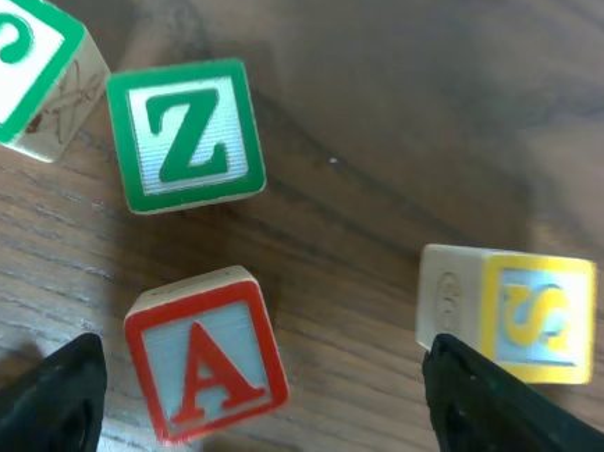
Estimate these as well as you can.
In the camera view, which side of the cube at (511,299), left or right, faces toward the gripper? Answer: Left.
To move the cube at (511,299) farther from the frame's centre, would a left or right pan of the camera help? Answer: Left.
